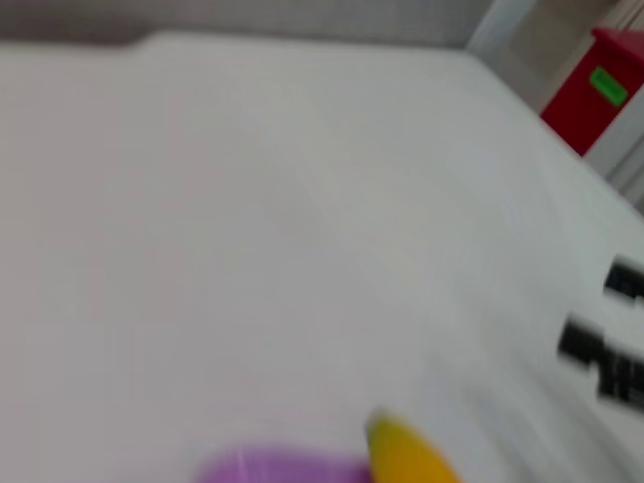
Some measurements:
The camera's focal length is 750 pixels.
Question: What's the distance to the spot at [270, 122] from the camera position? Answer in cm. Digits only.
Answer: 61.4

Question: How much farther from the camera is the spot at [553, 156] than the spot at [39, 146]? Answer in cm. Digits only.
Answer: 33.5

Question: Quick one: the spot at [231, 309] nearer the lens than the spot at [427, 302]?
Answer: Yes

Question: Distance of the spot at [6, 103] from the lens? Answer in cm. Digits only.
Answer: 49.2

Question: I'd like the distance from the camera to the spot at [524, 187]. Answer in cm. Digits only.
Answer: 72.8

